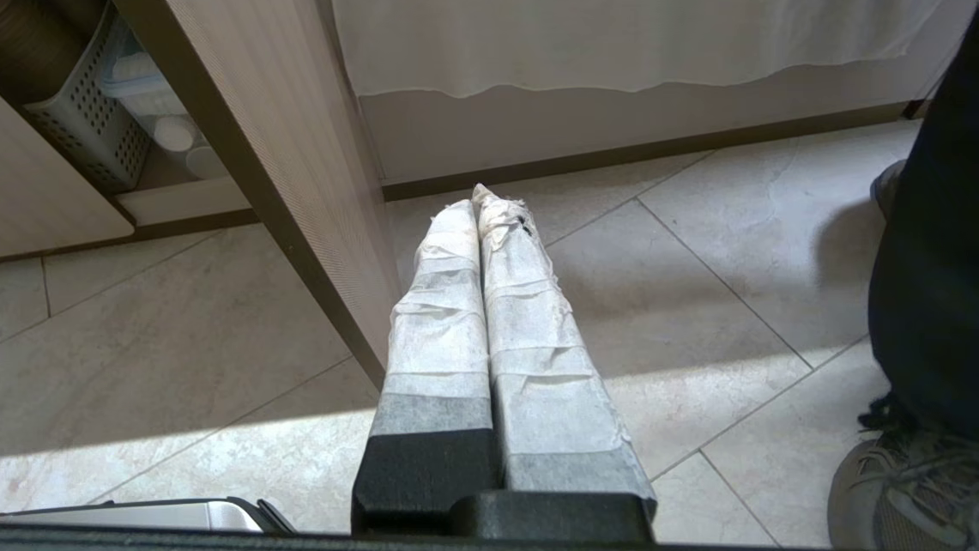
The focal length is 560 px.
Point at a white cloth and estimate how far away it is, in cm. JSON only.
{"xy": [477, 11], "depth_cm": 63.0}
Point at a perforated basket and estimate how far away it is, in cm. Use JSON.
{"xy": [92, 127], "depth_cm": 83.2}
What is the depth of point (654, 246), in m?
0.820
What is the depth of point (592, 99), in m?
0.786
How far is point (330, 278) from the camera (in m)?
0.327
